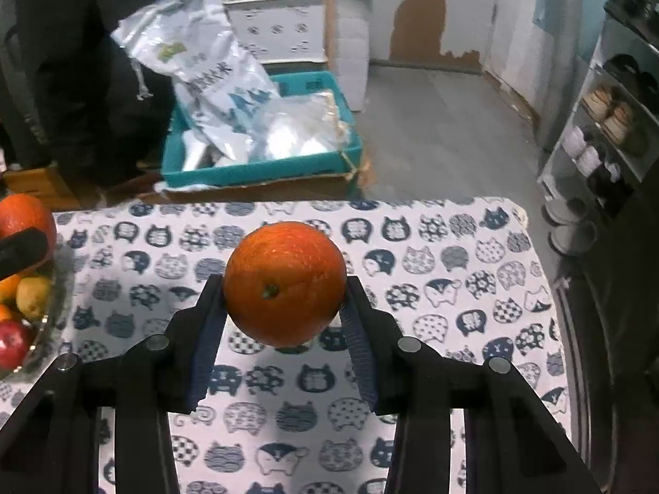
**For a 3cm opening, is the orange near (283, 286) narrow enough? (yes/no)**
No.

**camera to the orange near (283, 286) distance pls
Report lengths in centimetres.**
10.0cm.

